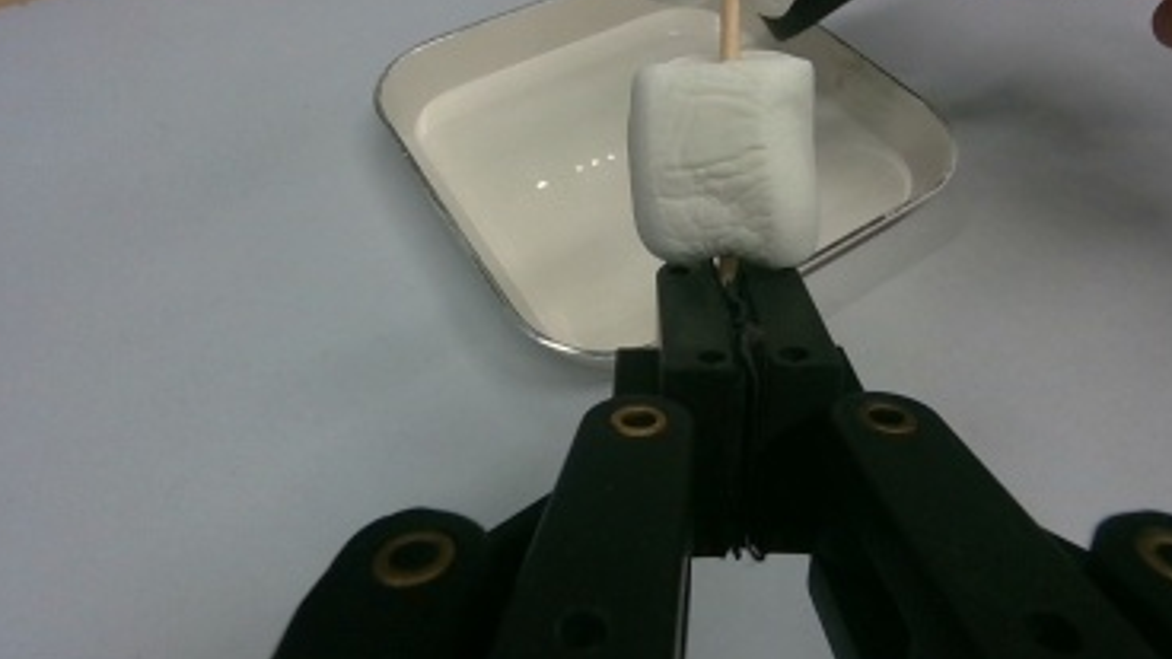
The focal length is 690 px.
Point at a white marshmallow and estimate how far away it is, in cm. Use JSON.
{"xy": [718, 119], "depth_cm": 9.6}
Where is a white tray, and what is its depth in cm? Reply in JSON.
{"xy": [504, 97], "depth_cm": 25.3}
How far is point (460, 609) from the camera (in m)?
0.05
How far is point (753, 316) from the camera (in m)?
0.09
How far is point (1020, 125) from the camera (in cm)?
24.8
